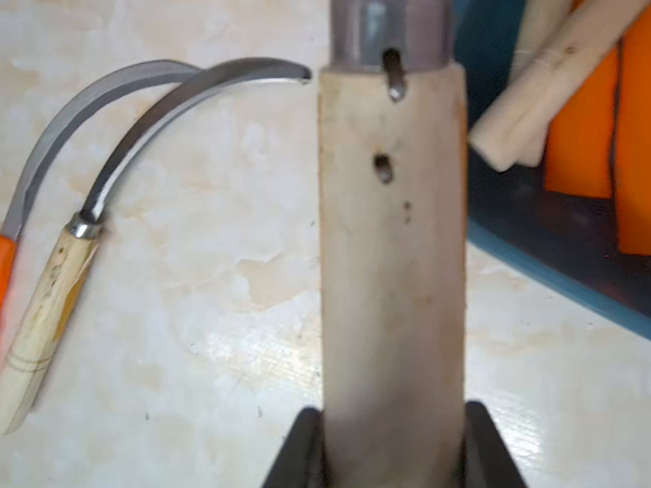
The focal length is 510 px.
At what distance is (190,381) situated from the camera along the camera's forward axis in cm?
34.6

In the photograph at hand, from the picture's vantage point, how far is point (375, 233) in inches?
3.00

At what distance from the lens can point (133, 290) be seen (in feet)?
1.149

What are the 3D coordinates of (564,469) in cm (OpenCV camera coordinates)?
(12.9, 11.1, 28.2)

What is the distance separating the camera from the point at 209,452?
1.144ft

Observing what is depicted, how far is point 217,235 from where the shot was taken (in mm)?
326

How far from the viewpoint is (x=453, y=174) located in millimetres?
76

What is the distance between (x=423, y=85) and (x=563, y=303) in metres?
0.234

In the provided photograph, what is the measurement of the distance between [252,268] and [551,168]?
0.180 metres

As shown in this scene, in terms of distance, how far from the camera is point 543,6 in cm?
22.2

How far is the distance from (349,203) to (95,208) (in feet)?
0.986

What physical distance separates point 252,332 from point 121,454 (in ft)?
0.382

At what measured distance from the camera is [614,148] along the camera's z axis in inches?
9.21

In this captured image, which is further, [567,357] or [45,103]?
[45,103]

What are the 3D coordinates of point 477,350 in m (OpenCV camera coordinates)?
(0.085, 0.053, 0.287)

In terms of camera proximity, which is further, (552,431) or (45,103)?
(45,103)

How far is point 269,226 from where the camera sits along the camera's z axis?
0.315 metres

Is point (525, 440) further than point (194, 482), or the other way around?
point (194, 482)

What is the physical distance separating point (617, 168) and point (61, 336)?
0.349m

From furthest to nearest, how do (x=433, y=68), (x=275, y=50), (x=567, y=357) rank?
1. (x=275, y=50)
2. (x=567, y=357)
3. (x=433, y=68)

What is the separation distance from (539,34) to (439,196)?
0.635 ft

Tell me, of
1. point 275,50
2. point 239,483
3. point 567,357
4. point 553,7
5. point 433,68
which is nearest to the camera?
point 433,68

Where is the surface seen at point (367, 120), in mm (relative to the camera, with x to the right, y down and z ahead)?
(6, -17, 72)
